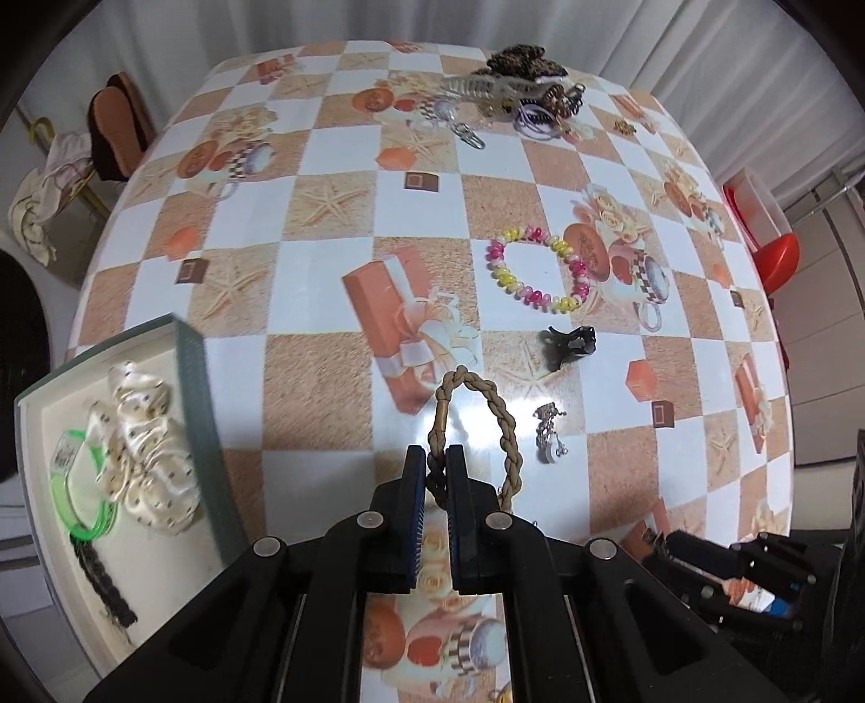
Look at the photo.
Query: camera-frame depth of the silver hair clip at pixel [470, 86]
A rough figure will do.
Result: Approximately 10 inches.
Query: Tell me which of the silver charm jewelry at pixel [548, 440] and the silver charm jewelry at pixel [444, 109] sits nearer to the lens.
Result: The silver charm jewelry at pixel [548, 440].
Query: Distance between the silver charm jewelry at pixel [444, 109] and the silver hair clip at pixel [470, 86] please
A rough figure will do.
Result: Approximately 2 inches.
